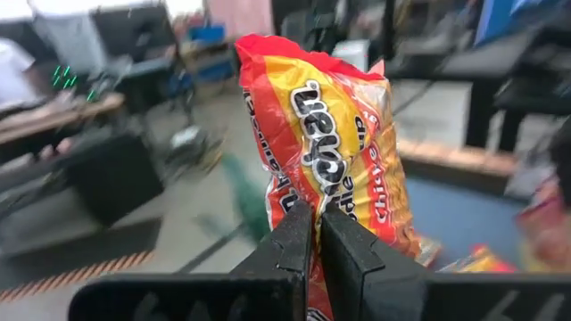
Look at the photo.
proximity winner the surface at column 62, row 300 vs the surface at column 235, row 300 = surface at column 235, row 300
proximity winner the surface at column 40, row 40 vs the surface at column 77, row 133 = surface at column 77, row 133
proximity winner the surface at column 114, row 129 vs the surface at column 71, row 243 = surface at column 71, row 243
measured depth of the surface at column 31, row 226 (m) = 2.4
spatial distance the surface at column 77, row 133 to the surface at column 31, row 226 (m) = 0.9
